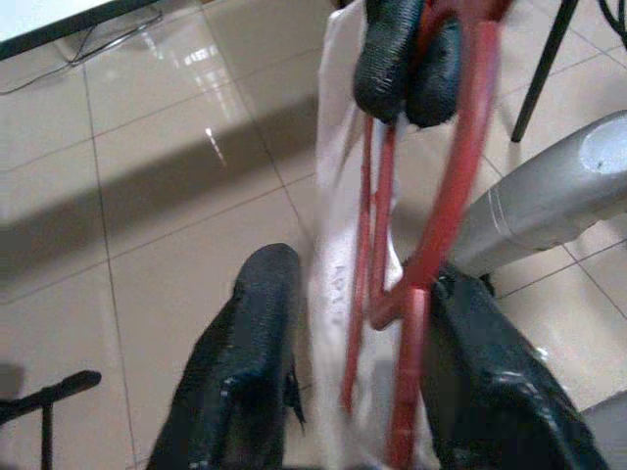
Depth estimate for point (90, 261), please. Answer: 42.4 inches.
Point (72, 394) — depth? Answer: 36.1 inches.
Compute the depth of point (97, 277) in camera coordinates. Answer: 41.4 inches.
